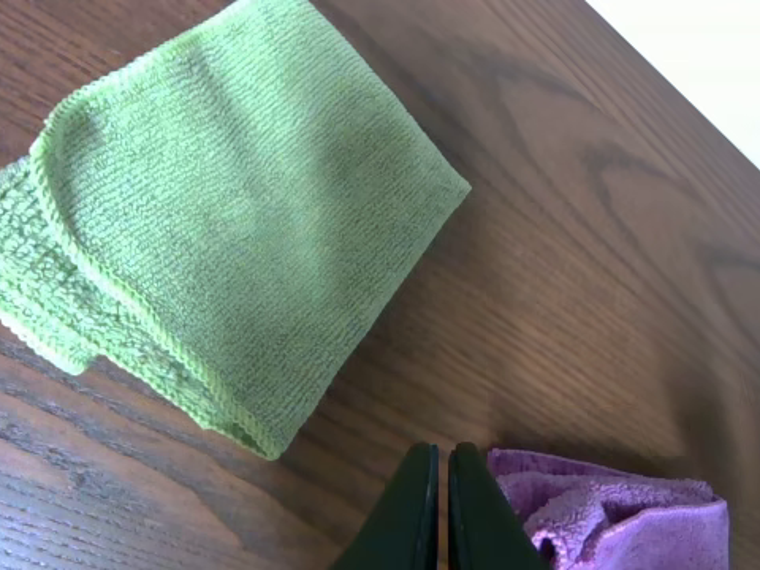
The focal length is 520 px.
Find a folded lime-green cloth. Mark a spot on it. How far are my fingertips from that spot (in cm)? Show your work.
Where the fingertips would meet: pixel (433, 467), depth ≈ 9.5 cm
Folded lime-green cloth: pixel (200, 224), depth ≈ 16.3 cm
Forward = object depth - fingertip depth = 16.3 - 9.5 = 6.8 cm
Right of the fingertips ≈ -7.5 cm
Down from the fingertips ≈ -5.3 cm
Straight-line distance = sqrt(forward^2 + right^2 + down^2) = sqrt(6.8^2 + (-7.5)^2 + (-5.3)^2) = 11.4 cm
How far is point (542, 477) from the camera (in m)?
0.222
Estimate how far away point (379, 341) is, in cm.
23.0
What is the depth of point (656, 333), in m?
0.313
